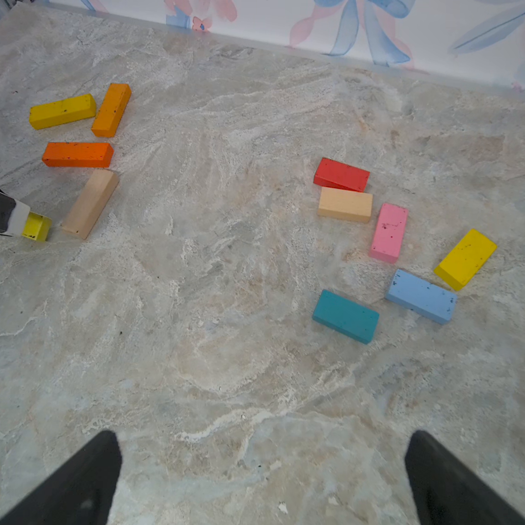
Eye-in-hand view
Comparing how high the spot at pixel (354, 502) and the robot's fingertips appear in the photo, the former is lower.
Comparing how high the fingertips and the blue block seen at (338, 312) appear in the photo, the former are lower.
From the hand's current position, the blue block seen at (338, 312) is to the right.
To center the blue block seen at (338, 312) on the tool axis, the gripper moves 7.0 cm right and 8.2 cm down.
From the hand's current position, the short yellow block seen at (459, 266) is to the right.
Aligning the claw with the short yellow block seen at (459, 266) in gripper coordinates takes 19.8 cm right and 4.8 cm down.
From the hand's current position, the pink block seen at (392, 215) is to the right.
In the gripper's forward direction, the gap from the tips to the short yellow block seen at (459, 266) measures 22.5 cm.
